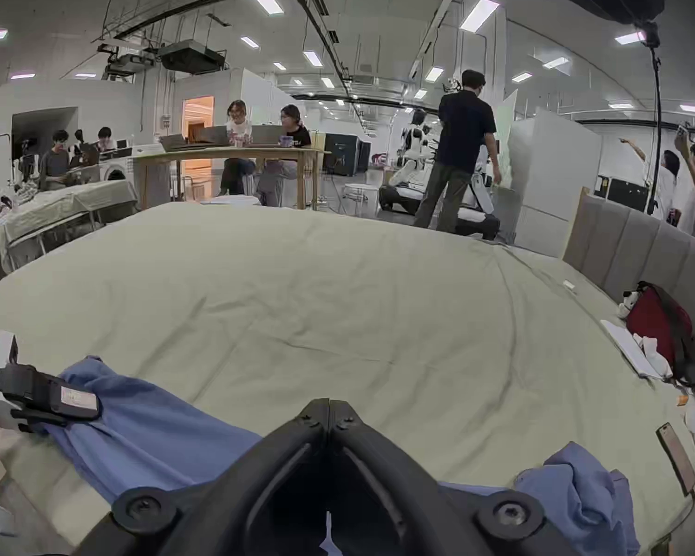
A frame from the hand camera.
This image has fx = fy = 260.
* **depth of pixel x=217, y=105 (cm):** 539
* **which farther pixel x=317, y=457 or pixel x=528, y=284:** pixel x=528, y=284
* **which nearer pixel x=408, y=148 or pixel x=519, y=177:** pixel x=519, y=177
* **farther from lens, pixel x=205, y=98 or pixel x=299, y=448:** pixel x=205, y=98
